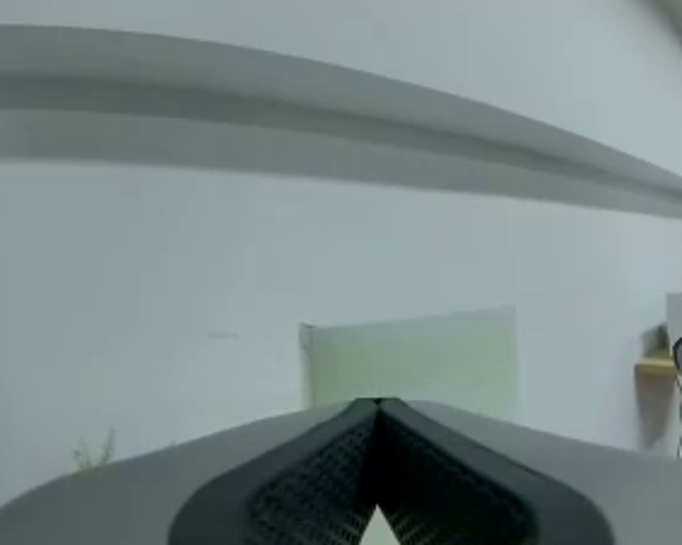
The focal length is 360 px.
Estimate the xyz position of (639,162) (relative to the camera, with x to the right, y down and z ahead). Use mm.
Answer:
(1095, -370, 1042)

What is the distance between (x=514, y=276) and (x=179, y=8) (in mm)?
933

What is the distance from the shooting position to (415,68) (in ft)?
1.999

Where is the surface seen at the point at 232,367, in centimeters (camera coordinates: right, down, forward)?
(-18.4, 16.4, 61.6)

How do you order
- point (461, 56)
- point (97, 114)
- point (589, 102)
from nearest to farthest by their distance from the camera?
point (97, 114) → point (461, 56) → point (589, 102)

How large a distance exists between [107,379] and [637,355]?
161.4 centimetres

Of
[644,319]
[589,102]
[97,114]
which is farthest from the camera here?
[644,319]

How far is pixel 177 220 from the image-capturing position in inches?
23.45

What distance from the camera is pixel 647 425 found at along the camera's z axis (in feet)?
3.800

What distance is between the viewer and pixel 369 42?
57.2 centimetres

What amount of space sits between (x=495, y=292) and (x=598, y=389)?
0.587 meters

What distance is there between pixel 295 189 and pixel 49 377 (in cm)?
53.2

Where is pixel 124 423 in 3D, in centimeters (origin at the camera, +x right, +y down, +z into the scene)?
(-34.8, 25.0, 54.0)

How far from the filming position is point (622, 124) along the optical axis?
95.5 cm

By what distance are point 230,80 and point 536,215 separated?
87.2 centimetres

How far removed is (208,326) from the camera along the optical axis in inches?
23.86

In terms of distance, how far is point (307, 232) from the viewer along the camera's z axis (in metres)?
0.685

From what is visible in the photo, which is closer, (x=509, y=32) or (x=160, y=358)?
(x=160, y=358)

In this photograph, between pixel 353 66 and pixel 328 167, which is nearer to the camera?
pixel 353 66

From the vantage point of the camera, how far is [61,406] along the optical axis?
0.503 meters

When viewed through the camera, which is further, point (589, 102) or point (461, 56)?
point (589, 102)

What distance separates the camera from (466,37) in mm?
672

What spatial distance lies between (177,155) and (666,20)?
2.990 meters
